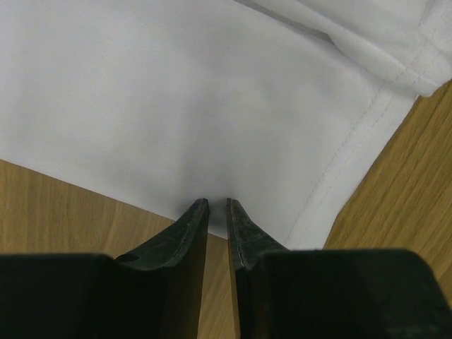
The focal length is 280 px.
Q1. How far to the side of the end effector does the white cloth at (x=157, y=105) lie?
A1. Left 0.028 metres.

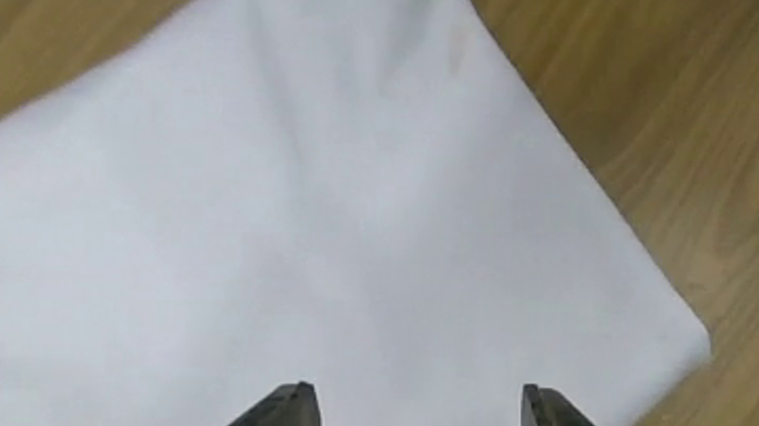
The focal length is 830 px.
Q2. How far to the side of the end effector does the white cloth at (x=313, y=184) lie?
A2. Left 0.039 metres.

